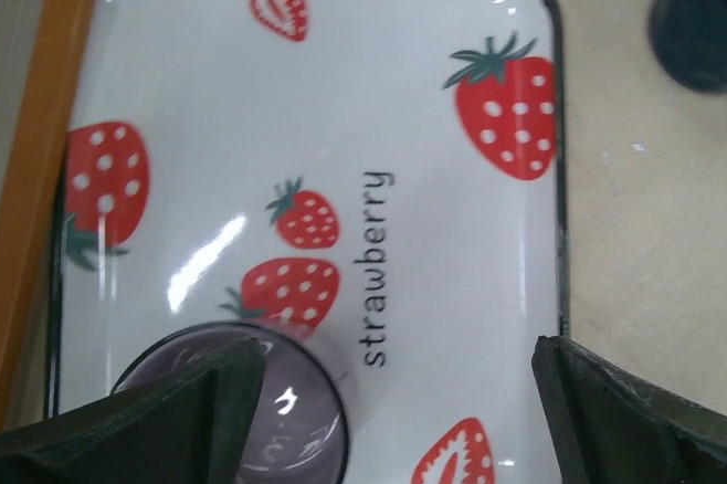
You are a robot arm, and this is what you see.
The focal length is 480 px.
How far forward along the gripper's axis does the dark blue mug sit relative to the gripper's fingertips? Report lengths in inches. Answer in a sentence.
=> The dark blue mug lies ahead of the gripper tips, along the gripper axis, by 6.9 in.
sideways move needed to align with the strawberry tray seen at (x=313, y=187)? Report lengths in inches. Answer in a sentence.
=> The horizontal offset in the image from the tool tip to the strawberry tray is 2.1 in to the left.
how far is the dark blue mug off the gripper centerline, left or right? Report lengths in inches. Answer in a sentence.
=> With respect to the gripper tips, the lateral displacement of the dark blue mug is 6.6 in to the right.
Work out how far the strawberry tray is from the camera's viewpoint. Report lengths in inches. Answer in a sentence.
=> Along the camera's viewing axis, the strawberry tray is 10.3 in out.
